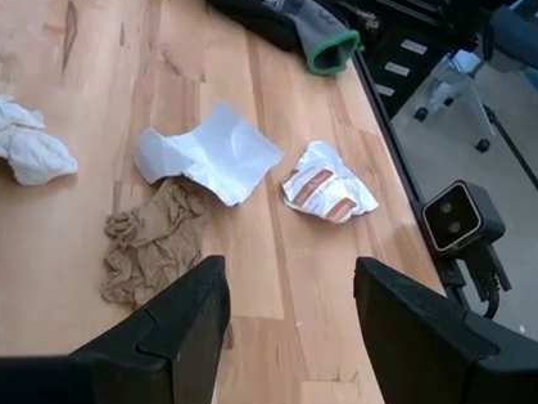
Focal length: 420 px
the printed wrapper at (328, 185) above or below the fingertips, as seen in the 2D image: above
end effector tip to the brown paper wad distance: 145 mm
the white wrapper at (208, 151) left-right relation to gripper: left
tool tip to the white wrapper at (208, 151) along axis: 192 mm
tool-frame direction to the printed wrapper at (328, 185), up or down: down
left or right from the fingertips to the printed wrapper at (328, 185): right
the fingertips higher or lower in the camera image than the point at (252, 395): higher
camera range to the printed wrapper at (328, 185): 311 mm
